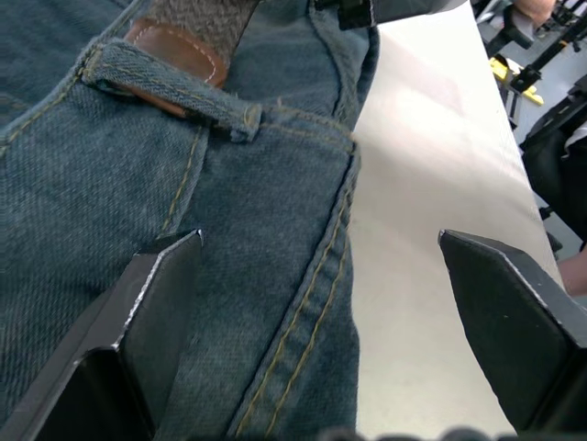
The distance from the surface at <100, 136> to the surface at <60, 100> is 1.4 centimetres.
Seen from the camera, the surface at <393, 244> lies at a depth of 15.8 centimetres.
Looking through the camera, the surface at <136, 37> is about 11.6 centimetres away.
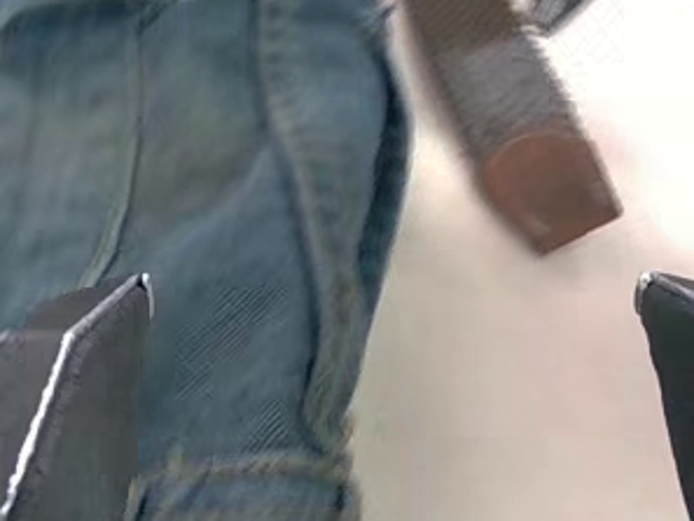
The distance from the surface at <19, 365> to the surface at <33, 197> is 14.7 centimetres.
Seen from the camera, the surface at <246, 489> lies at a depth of 15.1 centimetres.
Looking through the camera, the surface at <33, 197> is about 21.0 centimetres away.
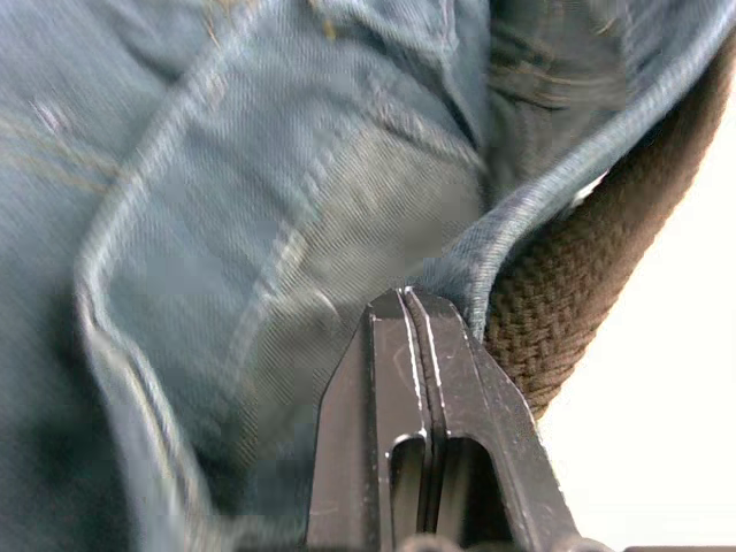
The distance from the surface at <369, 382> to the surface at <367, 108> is 10.3 centimetres.
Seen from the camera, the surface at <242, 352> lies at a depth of 11.8 centimetres.
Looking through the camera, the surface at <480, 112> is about 15.5 centimetres away.
